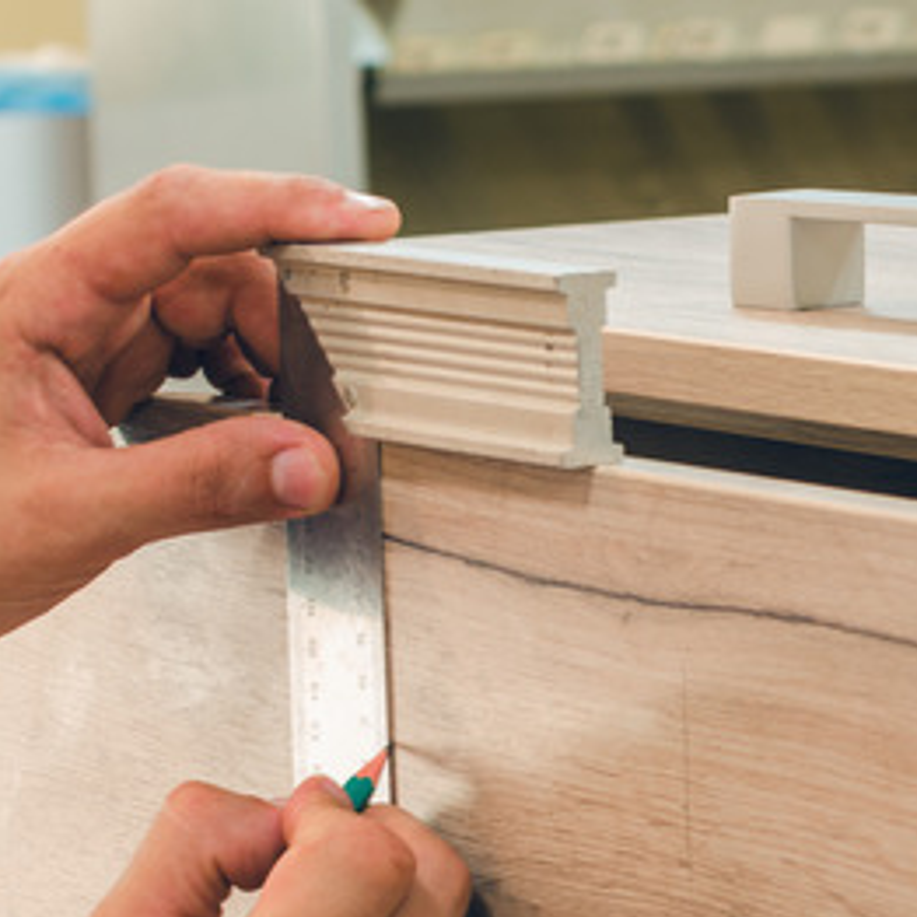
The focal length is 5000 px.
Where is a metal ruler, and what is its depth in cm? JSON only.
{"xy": [334, 582], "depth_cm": 114.4}
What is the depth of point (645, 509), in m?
1.049
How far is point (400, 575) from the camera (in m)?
1.124
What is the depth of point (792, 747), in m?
1.025
